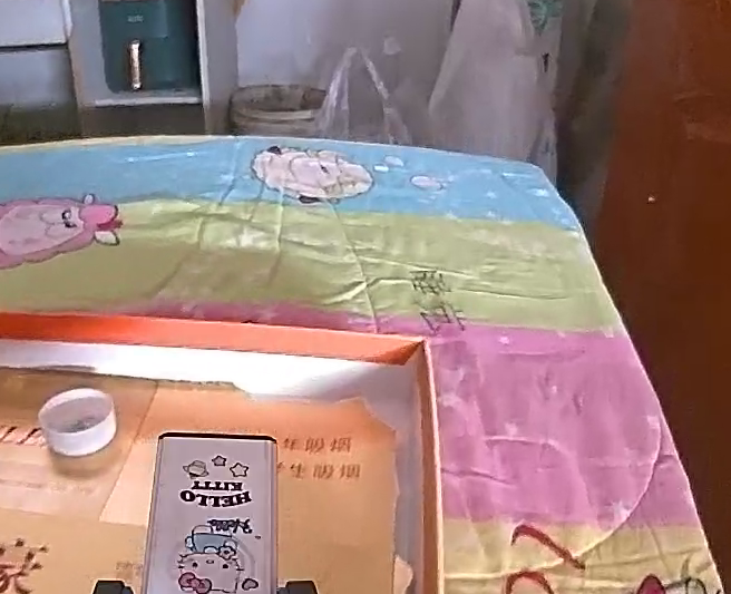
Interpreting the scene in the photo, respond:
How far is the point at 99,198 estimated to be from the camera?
45.6 centimetres

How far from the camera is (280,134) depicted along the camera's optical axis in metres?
1.717

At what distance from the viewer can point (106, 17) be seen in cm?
153.8

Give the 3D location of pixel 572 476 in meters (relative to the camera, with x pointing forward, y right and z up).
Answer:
(0.265, 0.086, -0.069)

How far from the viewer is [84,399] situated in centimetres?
25.8

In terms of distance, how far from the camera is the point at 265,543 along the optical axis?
0.390 feet

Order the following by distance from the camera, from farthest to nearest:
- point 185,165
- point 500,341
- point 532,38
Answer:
point 532,38, point 185,165, point 500,341

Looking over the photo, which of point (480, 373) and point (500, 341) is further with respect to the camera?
point (500, 341)

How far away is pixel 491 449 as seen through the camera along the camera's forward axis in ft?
0.901

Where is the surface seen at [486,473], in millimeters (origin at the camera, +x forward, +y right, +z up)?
(264, 49, -67)

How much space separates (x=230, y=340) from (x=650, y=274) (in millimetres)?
715

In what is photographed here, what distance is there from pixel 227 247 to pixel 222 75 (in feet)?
4.742

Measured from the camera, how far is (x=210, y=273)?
14.53 inches

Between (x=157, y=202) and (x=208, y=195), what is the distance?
35 millimetres

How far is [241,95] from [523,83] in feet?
2.867

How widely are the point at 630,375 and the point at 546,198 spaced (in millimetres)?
210

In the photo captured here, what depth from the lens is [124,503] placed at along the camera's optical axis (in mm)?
224

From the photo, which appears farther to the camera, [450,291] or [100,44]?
[100,44]

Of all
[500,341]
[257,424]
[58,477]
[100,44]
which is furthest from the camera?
[100,44]

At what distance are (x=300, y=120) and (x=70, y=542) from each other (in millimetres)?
1590

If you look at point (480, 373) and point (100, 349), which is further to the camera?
point (480, 373)

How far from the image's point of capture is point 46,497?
0.222 metres

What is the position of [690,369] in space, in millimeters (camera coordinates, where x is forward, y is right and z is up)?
(720, 373, -65)
